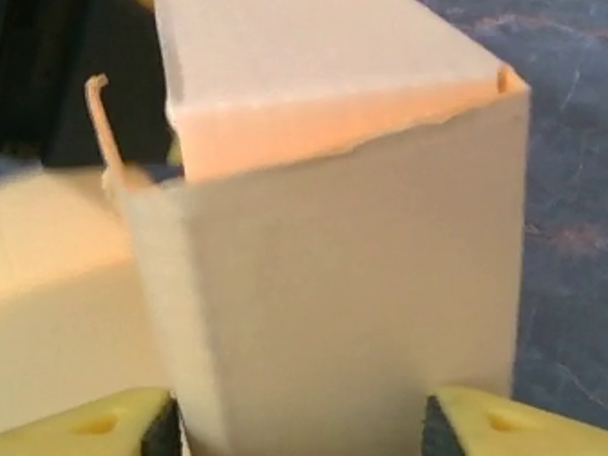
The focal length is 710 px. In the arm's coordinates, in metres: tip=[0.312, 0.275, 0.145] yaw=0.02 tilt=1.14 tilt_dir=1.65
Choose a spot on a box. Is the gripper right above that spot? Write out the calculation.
Box: pixel (330, 196)
Where the gripper would land: (303, 419)
Gap right in the picture ≈ 0.007 m
Gap up in the picture ≈ 0.012 m
Picture right, in the arm's axes = (cos(yaw), sin(yaw)) = (cos(0.02), sin(0.02)) = (1.000, 0.020)
Picture up, in the arm's axes = (-sin(yaw), cos(yaw)) = (-0.020, 1.000)
Move = gap right × picture right + gap up × picture up = 0.007 × (1.000, 0.020) + 0.012 × (-0.020, 1.000) = (0.007, 0.012) m
New position = tip + move = (0.312, 0.275) + (0.007, 0.012) = (0.319, 0.287) m
Distance to move = √(0.007² + 0.012²) = 0.014 m
Lined up (within 0.02 m)? 0.014 < 0.02, so yes
